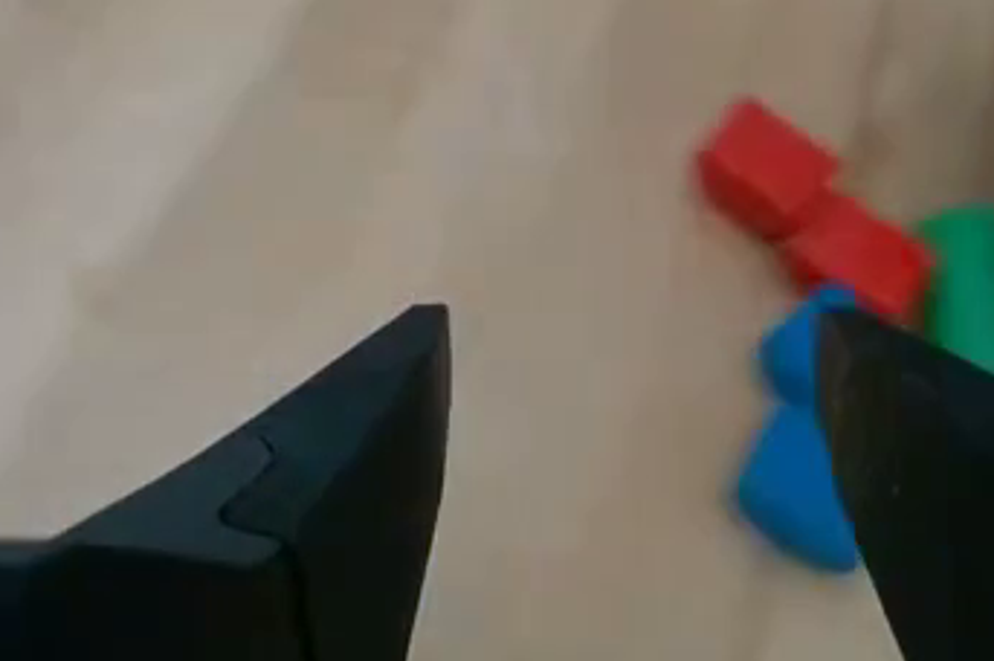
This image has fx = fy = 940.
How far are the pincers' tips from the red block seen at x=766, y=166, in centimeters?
19 centimeters.
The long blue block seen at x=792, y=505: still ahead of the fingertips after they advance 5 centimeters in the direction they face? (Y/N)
Y.
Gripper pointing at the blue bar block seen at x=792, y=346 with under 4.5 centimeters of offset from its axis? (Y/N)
N.
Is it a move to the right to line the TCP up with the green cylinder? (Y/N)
Y.
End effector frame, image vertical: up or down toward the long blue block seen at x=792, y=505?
Direction: down.
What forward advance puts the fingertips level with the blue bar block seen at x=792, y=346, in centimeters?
13 centimeters more.
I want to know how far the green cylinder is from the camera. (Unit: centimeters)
I'd estimate 27 centimeters.
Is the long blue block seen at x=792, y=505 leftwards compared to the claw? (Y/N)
N.
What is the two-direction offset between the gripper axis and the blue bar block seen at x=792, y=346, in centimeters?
It's 6 centimeters right and 7 centimeters down.
